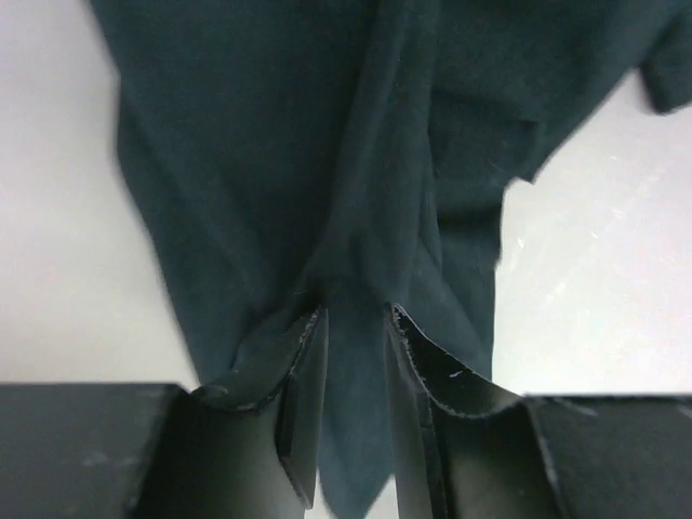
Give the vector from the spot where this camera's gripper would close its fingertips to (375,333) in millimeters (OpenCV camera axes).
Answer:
(9, 11, 23)

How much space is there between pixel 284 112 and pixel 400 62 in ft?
0.14

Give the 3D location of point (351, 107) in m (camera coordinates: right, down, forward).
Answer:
(0.000, -0.052, 0.143)

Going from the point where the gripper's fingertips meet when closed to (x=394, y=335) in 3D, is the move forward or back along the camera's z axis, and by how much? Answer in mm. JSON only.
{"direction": "back", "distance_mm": 35}

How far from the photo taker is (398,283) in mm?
162

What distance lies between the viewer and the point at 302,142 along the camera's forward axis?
6.03 inches

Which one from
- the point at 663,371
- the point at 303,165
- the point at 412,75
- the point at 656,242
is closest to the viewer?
the point at 412,75

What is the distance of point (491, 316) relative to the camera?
0.20 m

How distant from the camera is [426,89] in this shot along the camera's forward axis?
140 millimetres

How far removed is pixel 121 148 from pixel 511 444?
0.17 meters

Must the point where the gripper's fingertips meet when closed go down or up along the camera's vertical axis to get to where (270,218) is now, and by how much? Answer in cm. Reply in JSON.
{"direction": "up", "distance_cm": 3.5}

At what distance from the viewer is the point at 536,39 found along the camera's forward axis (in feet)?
0.45

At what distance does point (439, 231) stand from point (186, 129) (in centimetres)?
10.3

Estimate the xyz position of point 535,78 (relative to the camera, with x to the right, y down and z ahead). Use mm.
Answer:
(63, -62, 142)

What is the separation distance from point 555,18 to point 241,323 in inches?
6.39

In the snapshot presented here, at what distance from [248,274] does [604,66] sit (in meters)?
0.15

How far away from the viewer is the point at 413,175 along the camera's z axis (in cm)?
14.8

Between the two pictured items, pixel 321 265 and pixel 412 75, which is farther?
pixel 321 265

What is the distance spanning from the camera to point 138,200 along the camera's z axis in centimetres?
16.5

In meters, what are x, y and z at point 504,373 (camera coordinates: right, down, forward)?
(0.080, 0.059, 0.220)

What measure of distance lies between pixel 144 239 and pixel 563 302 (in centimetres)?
19.3

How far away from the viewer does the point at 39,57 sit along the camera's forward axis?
0.489 ft

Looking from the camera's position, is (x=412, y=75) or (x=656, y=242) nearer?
(x=412, y=75)

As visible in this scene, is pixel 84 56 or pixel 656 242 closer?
pixel 84 56

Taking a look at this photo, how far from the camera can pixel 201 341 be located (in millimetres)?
192

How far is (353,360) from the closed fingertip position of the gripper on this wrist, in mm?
38

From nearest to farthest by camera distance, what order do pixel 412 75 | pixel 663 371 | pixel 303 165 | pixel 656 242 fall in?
pixel 412 75 < pixel 303 165 < pixel 656 242 < pixel 663 371
